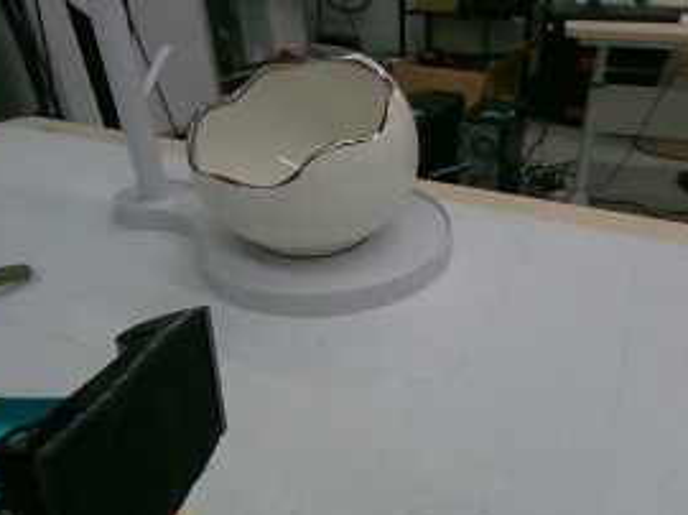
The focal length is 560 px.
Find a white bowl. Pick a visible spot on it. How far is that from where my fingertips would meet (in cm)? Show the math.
Where the fingertips would meet: at (466, 337), depth ~ 11.2 cm
White bowl: at (301, 172), depth ~ 27.4 cm
Ahead = object depth - fingertip depth = 27.4 - 11.2 = 16.2 cm
Right of the fingertips ~ -6.9 cm
Down from the fingertips ~ -7.2 cm
Straight-line distance = sqrt(ahead**2 + right**2 + down**2) = sqrt(16.2**2 + (-6.9)**2 + (-7.2)**2) = 19.0 cm
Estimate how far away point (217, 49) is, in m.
2.486
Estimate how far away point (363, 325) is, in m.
0.301
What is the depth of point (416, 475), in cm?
22.0
